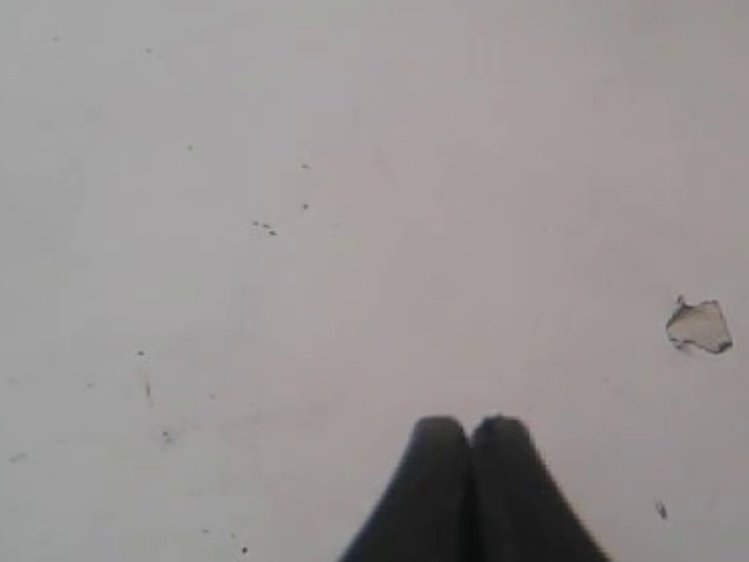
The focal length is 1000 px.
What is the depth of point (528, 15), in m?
0.431
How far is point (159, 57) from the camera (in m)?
0.377
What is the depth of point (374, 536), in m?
0.088
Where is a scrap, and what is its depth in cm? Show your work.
Position in the image: (697, 323)
Edges: (667, 321), (727, 329)
Size in pixels = sqrt((727 - 667)^2 + (329 - 321)^2) = 61 px
Real size: about 1.9 cm
Distance = focal length * real size / size in pixels = 1000 * 1.9 / 61 = 31.1 cm
